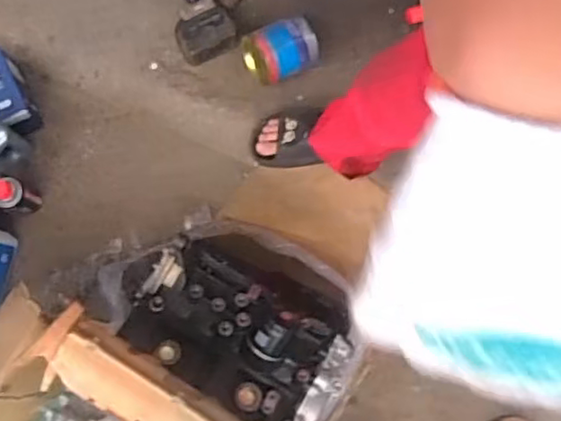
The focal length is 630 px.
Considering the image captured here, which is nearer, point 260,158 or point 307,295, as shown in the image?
point 307,295

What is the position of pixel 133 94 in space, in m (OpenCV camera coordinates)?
(-0.318, -0.250, 1.331)

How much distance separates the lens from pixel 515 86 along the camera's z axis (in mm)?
184

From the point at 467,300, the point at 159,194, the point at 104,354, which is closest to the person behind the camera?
the point at 467,300

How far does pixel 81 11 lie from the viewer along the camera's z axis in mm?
1344

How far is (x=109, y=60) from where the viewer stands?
1.341 m

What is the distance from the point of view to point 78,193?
1331 mm

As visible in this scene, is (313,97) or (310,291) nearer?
(310,291)

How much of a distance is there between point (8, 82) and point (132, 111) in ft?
0.849

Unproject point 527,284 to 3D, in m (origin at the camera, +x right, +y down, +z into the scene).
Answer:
(0.079, 0.024, 0.211)

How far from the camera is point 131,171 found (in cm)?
130.8

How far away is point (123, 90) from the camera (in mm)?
1335

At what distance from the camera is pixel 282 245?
1271mm

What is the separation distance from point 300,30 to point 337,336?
23.82 inches

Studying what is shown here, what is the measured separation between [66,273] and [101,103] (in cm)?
37.3

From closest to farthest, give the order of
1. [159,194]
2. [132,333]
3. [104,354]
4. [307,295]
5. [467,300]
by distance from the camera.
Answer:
[467,300], [104,354], [132,333], [307,295], [159,194]

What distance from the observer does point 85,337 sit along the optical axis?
34.28 inches

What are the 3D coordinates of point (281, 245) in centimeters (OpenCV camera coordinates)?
(0.1, 6.9, 127.1)

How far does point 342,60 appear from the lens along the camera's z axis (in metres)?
1.393

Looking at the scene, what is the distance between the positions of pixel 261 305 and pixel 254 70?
494mm

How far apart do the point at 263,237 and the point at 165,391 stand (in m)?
0.519

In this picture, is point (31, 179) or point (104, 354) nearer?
point (104, 354)

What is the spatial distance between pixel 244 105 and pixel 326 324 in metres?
0.508
